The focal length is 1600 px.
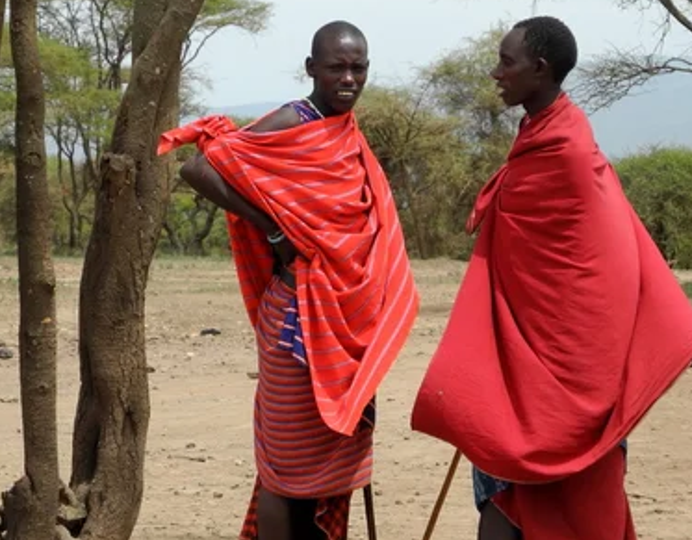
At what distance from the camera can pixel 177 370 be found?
36.5ft

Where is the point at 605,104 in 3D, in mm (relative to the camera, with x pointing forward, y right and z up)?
(20708, 3377, 2147)

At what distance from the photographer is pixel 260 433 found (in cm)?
421

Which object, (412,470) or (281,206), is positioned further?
(412,470)

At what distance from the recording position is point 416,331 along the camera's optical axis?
13.6 metres

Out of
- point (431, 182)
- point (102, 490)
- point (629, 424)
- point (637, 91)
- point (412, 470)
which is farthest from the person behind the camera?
point (431, 182)

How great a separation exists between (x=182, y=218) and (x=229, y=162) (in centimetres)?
3928

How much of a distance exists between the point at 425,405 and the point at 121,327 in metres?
1.21

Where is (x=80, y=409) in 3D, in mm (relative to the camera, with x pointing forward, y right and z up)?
(4997, -827, -434)

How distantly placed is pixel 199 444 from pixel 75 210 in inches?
1147

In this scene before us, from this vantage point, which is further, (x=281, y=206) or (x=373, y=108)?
(x=373, y=108)

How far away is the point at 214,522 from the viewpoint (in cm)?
636

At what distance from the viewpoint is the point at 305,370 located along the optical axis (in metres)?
4.12

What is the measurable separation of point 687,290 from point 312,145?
13506mm

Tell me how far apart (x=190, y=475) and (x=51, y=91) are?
28.1 meters

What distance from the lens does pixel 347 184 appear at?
13.8 ft

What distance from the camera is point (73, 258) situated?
2755 centimetres

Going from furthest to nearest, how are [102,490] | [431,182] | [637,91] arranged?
[431,182] → [637,91] → [102,490]

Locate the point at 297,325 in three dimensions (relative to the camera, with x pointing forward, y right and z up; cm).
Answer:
(414, -12, -14)

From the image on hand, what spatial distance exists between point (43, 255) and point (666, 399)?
504 cm

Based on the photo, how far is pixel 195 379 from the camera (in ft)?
34.7

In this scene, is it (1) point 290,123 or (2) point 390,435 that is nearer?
(1) point 290,123

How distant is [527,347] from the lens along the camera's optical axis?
158 inches
